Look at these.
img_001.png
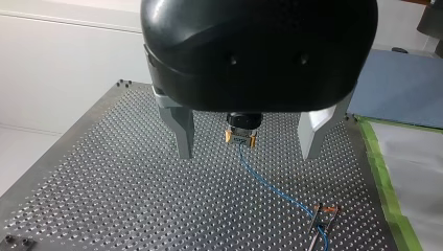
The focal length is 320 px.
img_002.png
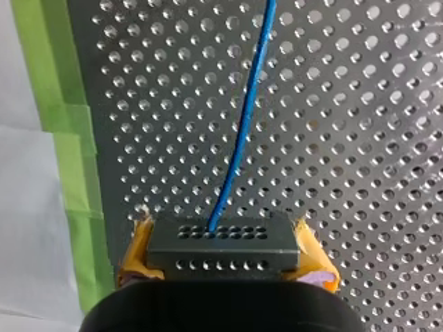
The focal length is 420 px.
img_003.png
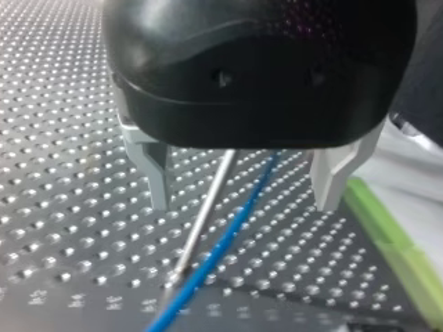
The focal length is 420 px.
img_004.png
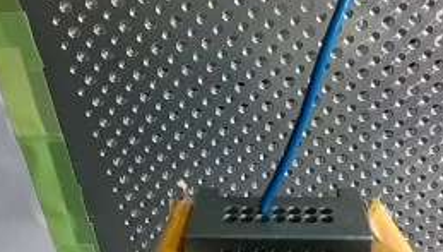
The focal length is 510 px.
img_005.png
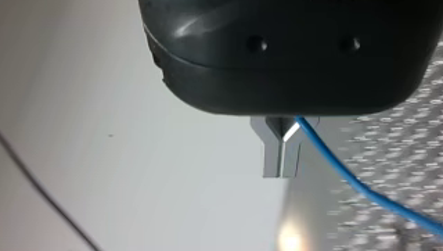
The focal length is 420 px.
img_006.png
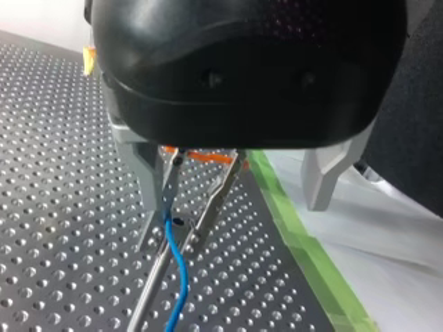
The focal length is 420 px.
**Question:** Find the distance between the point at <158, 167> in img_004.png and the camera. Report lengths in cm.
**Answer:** The point at <158, 167> in img_004.png appears at a camera distance of 47.3cm.

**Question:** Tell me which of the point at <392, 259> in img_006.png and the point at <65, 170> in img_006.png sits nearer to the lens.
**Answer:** Between the point at <392, 259> in img_006.png and the point at <65, 170> in img_006.png, the lens is nearest to the point at <65, 170> in img_006.png.

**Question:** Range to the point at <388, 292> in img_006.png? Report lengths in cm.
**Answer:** In camera coordinates, the point at <388, 292> in img_006.png has a depth of 45.8cm.

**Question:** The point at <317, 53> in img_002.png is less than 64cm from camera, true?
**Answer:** Yes

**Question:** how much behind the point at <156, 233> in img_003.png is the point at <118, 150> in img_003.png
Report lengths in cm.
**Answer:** The difference in camera distance, the point at <118, 150> in img_003.png minus the point at <156, 233> in img_003.png, is 7.6cm.

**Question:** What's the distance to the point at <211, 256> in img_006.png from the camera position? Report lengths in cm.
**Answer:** Relative to the camera, the point at <211, 256> in img_006.png sits at a depth of 39.0cm.

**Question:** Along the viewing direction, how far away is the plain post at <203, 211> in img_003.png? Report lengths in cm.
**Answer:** In camera coordinates, the plain post at <203, 211> in img_003.png has a depth of 23.8cm.

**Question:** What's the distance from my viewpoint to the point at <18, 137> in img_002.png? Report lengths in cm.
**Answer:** The distance between the lens and the point at <18, 137> in img_002.png is 39.7cm.

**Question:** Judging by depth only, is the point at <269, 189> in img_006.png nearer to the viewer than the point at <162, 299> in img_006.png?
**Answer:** No

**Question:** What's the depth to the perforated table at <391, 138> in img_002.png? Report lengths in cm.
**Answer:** From the lens, the perforated table at <391, 138> in img_002.png is about 32.5cm away.

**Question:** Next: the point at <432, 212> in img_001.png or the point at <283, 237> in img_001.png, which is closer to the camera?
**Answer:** Comparing how far the point at <432, 212> in img_001.png and the point at <283, 237> in img_001.png are from the camera, the nearer is the point at <283, 237> in img_001.png.

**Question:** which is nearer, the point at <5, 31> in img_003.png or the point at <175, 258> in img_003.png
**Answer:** Between the point at <5, 31> in img_003.png and the point at <175, 258> in img_003.png, the lens is nearest to the point at <175, 258> in img_003.png.

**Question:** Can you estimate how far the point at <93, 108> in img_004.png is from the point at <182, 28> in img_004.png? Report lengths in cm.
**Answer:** The direct distance between the point at <182, 28> in img_004.png and the point at <93, 108> in img_004.png works out to 10.8cm.

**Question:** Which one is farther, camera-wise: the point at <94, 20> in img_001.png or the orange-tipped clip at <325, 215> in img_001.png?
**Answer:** Between the point at <94, 20> in img_001.png and the orange-tipped clip at <325, 215> in img_001.png, the object deeper in the scene is the point at <94, 20> in img_001.png.

